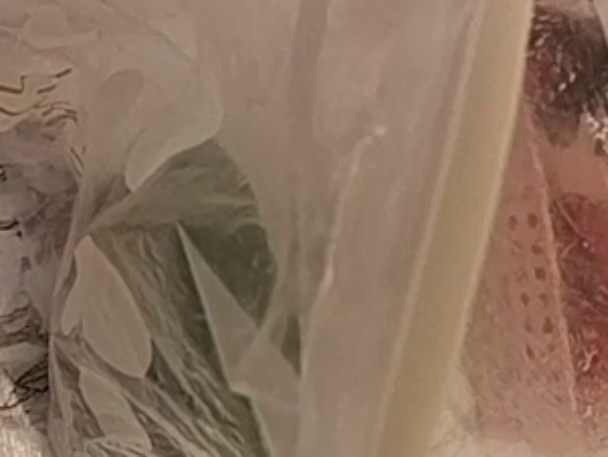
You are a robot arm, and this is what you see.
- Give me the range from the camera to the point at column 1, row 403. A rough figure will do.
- 27 centimetres.
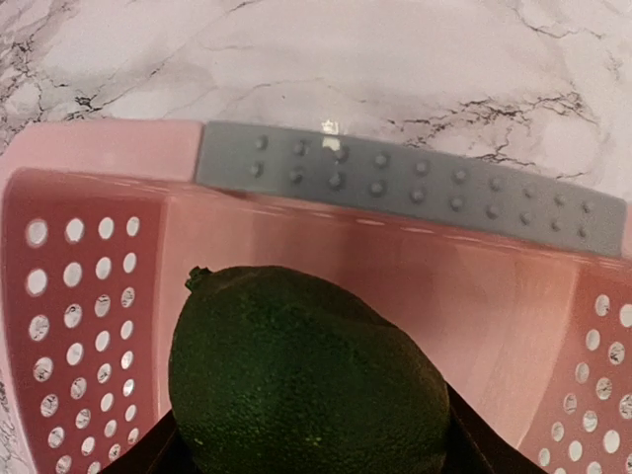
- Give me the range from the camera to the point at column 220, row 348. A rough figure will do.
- 6 centimetres.
